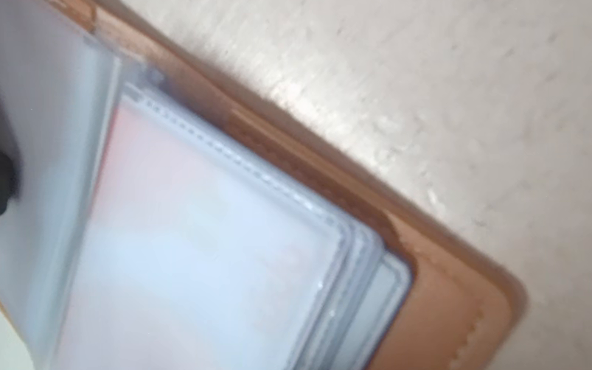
What's the distance from my viewpoint to the whitish card at pixel [189, 273]? No need to be exact. Use a full sentence. The range from the camera to the whitish card at pixel [189, 273] is 10 centimetres.
Point [3, 320] is further than point [101, 279] by how much? No need to be exact. Use a full sentence. The additional distance from the camera to point [3, 320], beyond point [101, 279], is 6 centimetres.
Which has more distance from the camera: point [210, 160] or point [57, 49]? Use a full sentence. Measured from the camera, the farther of point [57, 49] and point [210, 160] is point [57, 49].
